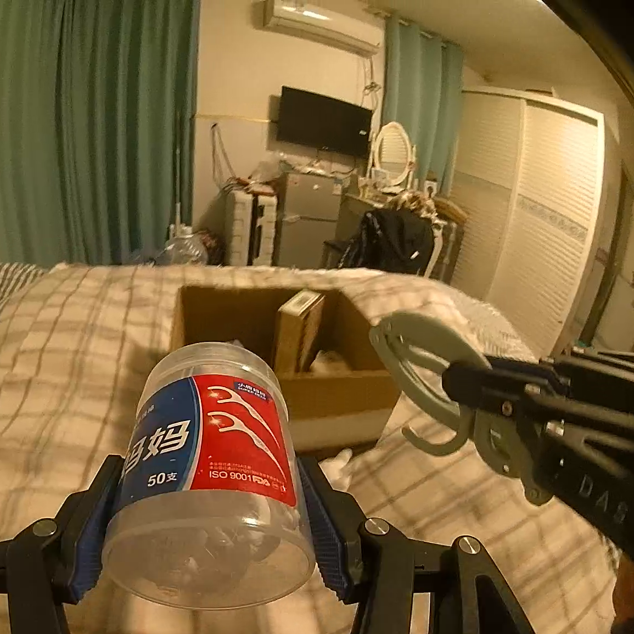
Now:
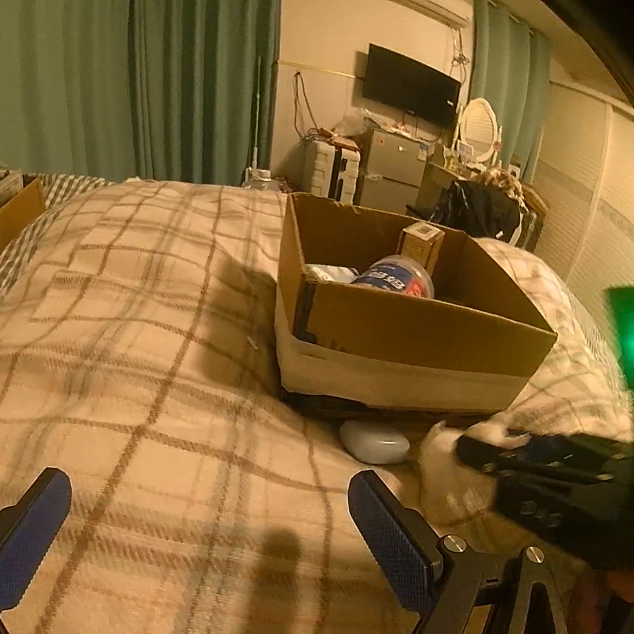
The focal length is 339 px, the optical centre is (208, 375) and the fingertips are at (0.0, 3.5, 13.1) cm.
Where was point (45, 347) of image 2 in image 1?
[7, 440]
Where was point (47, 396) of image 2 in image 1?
[14, 474]
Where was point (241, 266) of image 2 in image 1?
[147, 350]
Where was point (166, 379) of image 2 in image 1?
[90, 455]
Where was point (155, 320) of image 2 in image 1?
[80, 411]
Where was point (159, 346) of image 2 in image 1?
[84, 432]
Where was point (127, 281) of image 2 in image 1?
[58, 378]
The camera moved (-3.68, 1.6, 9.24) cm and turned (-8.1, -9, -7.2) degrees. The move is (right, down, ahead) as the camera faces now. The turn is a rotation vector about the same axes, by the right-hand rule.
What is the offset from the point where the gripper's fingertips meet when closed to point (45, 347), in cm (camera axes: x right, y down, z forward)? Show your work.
In image 1: (7, 440)
Lens distortion: too large to triangulate
Depth ≈ 19.3 cm
Right of the camera ≈ -10.1 cm
Down from the camera ≈ -1.7 cm
Offset = (right, down, depth) - fingertips = (-10.1, -1.7, 19.3) - (0.0, 3.5, 13.1) = (-10.1, -5.2, 6.2) cm
Between the fingers? no
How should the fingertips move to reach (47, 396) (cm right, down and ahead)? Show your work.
In image 1: (14, 474)
Lens distortion: too large to triangulate
Depth ≈ 16.8 cm
Right of the camera ≈ -8.7 cm
Down from the camera ≈ 1.2 cm
Offset = (right, down, depth) - fingertips = (-8.7, 1.2, 16.8) - (0.0, 3.5, 13.1) = (-8.7, -2.3, 3.7) cm
Between the fingers? no
